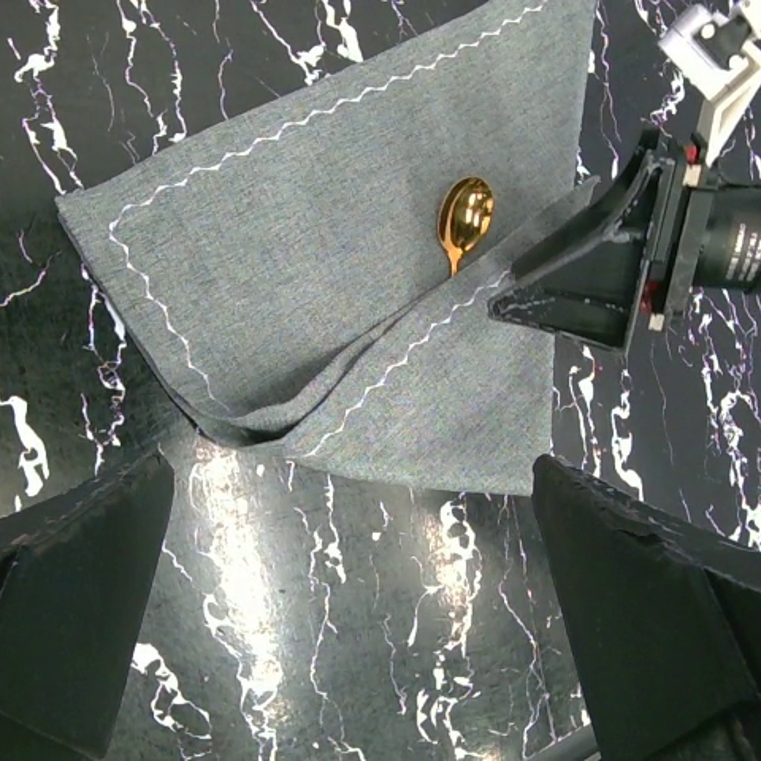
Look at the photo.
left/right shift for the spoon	right by 6.9 cm
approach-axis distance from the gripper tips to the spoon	27.9 cm
